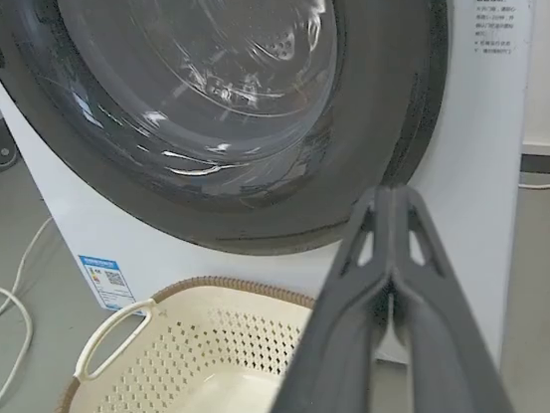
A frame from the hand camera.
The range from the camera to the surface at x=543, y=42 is 31 in.
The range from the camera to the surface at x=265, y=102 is 20 in.
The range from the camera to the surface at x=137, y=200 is 23 in.
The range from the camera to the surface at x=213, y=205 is 21 in.
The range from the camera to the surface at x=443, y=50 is 13 in.
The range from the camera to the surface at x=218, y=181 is 21 in.
